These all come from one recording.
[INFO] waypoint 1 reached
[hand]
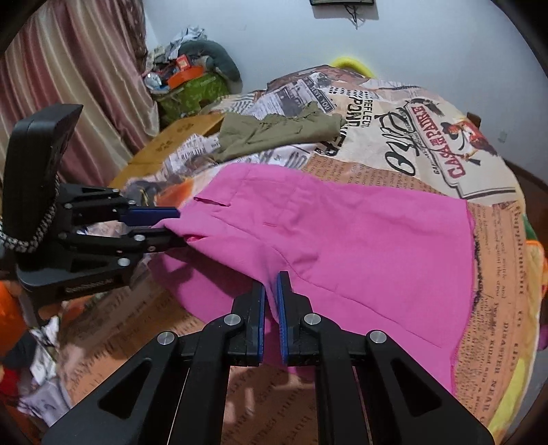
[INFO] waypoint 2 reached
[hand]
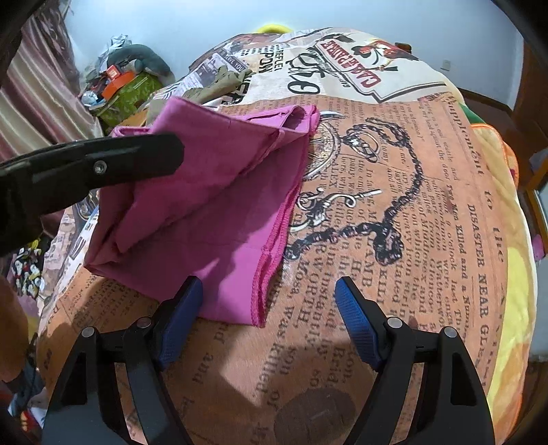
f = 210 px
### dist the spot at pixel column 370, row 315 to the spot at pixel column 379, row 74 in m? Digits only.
0.396

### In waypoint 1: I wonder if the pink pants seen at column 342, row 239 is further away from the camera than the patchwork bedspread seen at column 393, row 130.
No

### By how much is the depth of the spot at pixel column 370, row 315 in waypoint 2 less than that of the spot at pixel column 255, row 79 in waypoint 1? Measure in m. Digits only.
1.308

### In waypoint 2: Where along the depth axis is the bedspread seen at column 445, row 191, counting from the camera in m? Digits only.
0.151

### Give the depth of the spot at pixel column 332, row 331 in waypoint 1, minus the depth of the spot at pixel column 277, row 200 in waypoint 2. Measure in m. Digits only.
-0.082

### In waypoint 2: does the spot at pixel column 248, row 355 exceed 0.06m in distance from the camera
Yes

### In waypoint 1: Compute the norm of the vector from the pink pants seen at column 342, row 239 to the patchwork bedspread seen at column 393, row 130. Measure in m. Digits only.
0.351

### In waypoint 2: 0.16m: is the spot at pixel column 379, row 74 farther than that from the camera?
Yes

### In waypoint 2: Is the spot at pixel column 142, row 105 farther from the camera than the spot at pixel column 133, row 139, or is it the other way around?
spot at pixel column 142, row 105

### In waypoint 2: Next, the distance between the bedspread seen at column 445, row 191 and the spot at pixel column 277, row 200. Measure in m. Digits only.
0.168

